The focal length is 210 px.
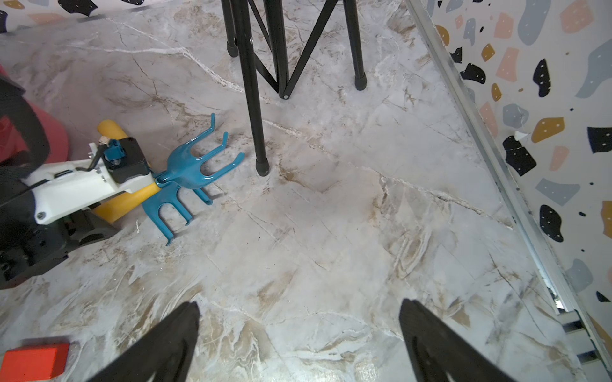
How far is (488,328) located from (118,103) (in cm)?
59.3

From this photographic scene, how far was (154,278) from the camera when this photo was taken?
0.890 ft

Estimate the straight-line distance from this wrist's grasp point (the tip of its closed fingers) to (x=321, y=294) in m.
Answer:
0.180

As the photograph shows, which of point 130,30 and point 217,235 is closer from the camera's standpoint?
point 217,235

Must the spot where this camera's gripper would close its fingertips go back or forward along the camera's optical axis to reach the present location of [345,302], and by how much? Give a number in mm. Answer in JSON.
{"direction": "forward", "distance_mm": 162}

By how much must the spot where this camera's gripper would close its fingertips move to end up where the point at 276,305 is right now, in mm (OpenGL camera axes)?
(-30, -79, -163)

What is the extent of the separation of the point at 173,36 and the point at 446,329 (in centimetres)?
51.7

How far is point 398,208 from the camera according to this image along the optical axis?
287 millimetres

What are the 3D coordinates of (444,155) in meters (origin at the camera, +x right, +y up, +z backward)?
(0.205, 0.045, -0.306)

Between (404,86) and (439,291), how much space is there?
28.0 centimetres

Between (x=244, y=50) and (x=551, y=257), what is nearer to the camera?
(x=244, y=50)

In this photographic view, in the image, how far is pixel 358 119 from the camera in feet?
1.070

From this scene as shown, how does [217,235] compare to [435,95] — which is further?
[435,95]

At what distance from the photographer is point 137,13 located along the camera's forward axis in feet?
1.330

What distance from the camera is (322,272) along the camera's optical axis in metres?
0.267

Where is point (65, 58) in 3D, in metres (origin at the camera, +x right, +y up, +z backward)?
(-0.419, 0.219, -0.380)

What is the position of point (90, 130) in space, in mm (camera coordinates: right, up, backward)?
(-330, 86, -335)

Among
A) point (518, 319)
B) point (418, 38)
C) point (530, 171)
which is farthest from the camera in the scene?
point (418, 38)

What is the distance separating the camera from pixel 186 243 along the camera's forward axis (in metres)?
0.282

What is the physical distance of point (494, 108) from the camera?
1.143 ft

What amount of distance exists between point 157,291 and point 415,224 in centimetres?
33.7

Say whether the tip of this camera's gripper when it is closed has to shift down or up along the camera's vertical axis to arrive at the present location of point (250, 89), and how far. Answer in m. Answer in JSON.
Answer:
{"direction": "up", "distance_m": 0.141}

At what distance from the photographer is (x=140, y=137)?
12.96 inches

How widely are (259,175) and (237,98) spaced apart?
13.1cm

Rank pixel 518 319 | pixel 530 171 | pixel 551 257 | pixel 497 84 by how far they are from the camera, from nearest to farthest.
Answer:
pixel 518 319 → pixel 551 257 → pixel 530 171 → pixel 497 84

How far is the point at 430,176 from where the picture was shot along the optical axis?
0.977ft
